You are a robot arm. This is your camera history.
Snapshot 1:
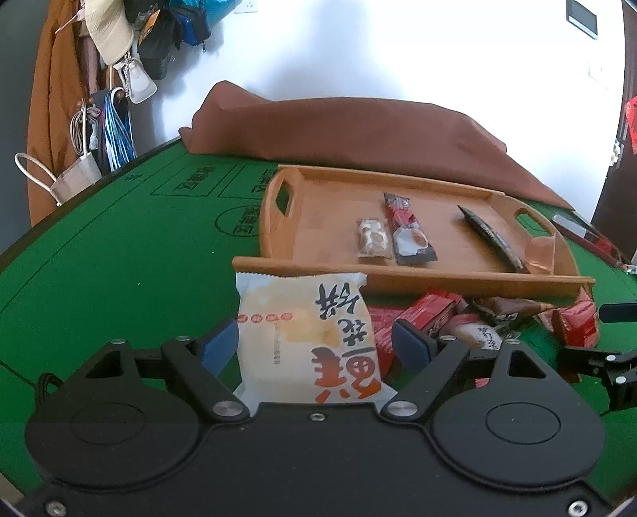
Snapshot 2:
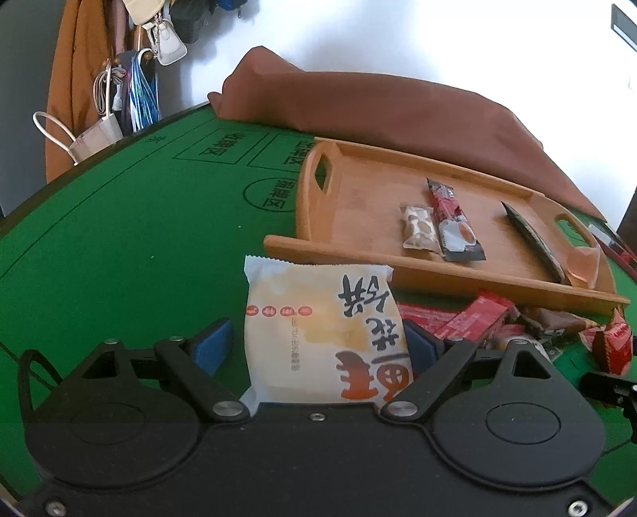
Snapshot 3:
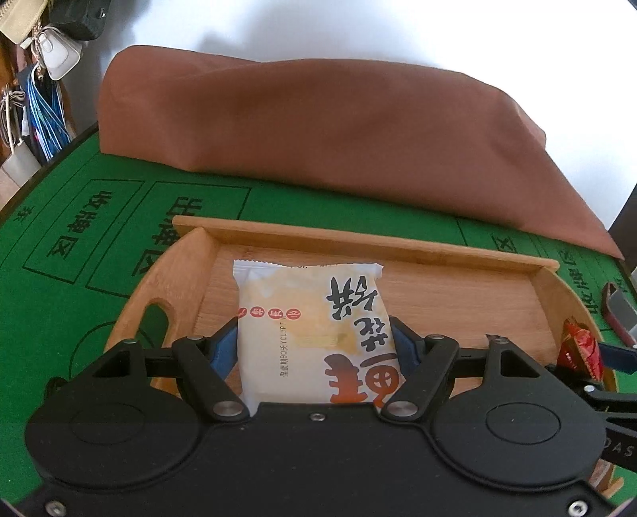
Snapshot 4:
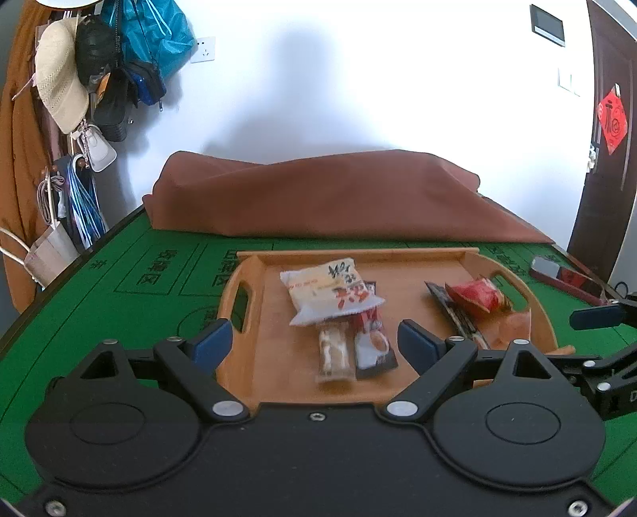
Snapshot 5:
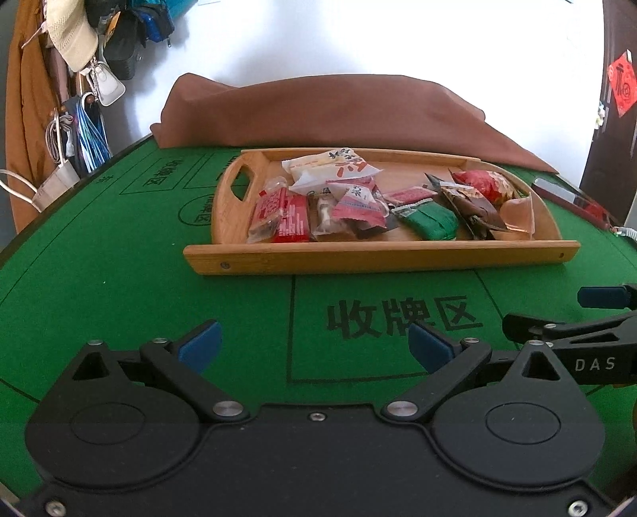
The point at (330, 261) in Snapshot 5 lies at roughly twenty-two centimetres from the camera.
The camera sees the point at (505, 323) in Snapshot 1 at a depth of eighteen centimetres.
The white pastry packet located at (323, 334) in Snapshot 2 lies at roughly thirteen centimetres from the camera.
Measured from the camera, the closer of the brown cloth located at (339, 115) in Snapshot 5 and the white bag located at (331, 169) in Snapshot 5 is the white bag.
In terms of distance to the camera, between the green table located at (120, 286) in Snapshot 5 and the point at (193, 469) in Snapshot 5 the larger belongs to the green table located at (120, 286) in Snapshot 5.
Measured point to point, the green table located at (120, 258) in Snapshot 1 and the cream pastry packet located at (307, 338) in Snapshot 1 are twenty-two centimetres apart.
